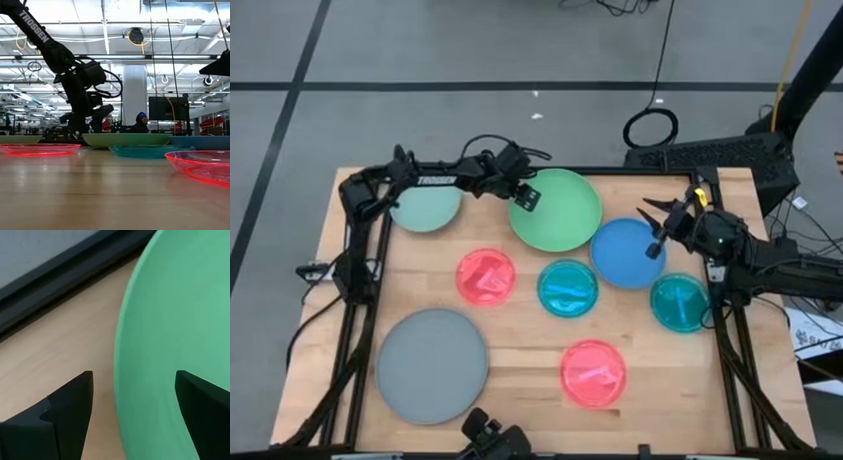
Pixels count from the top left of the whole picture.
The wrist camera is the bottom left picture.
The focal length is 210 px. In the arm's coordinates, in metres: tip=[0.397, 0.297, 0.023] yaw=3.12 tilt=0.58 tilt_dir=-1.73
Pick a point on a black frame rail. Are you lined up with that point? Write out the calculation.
Black frame rail: pixel (4, 313)
Going straight down, the gripper lands at: (129, 384)
Gap right in the picture ≈ -0.074 m
Gap up in the picture ≈ 0.039 m
Picture right, in the arm's axes = (cos(yaw), sin(yaw)) = (cos(3.12), sin(3.12)) = (-1.000, 0.022)
Picture up, in the arm's axes = (-sin(yaw), cos(yaw)) = (-0.022, -1.000)
Move = gap right · picture right + gap up · picture up = -0.074 · (-1.000, 0.022) + 0.039 · (-0.022, -1.000) = (0.073, -0.041) m
New position = tip + move = (0.397, 0.297) + (0.073, -0.041) = (0.470, 0.256) m
Length of the move = √(0.073² + (-0.041)²) = 0.084 m
Lined up (within 0.02 m)? 0.084 ≥ 0.02, so no
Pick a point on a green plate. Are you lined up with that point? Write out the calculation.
Green plate: pixel (228, 313)
Going straight down, the gripper lands at: (129, 384)
Gap right in the picture ≈ 0.070 m
Gap up in the picture ≈ 0.049 m
Picture right, in the arm's axes = (cos(yaw), sin(yaw)) = (cos(3.12), sin(3.12)) = (-1.000, 0.022)
Picture up, in the arm's axes = (-sin(yaw), cos(yaw)) = (-0.022, -1.000)
Move = gap right · picture right + gap up · picture up = 0.070 · (-1.000, 0.022) + 0.049 · (-0.022, -1.000) = (-0.071, -0.047) m
New position = tip + move = (0.397, 0.297) + (-0.071, -0.047) = (0.326, 0.250) m
Length of the move = √((-0.071)² + (-0.047)²) = 0.085 m
Lined up (within 0.02 m)? 0.085 ≥ 0.02, so no
